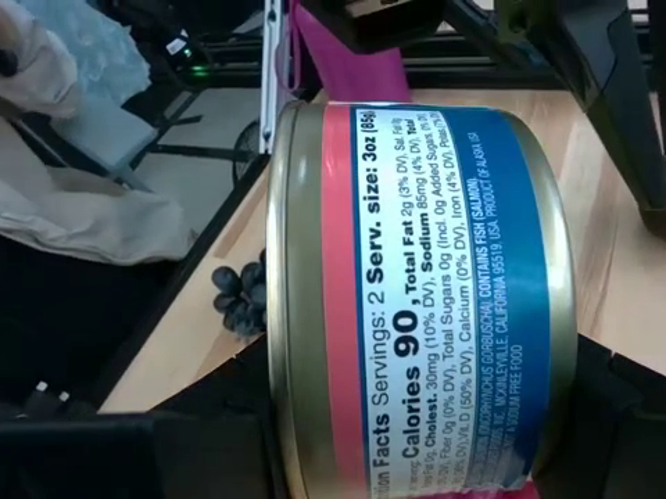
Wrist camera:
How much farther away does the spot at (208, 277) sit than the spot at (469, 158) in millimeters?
326 millimetres
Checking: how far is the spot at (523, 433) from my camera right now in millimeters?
66 millimetres
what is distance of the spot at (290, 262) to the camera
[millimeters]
62 millimetres
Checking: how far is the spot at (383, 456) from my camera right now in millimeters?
65 millimetres
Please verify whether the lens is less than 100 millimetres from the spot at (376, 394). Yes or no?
Yes
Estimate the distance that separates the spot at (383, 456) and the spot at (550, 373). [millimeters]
27 millimetres
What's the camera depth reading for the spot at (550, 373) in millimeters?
62 millimetres
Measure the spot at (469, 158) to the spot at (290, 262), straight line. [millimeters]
32 millimetres
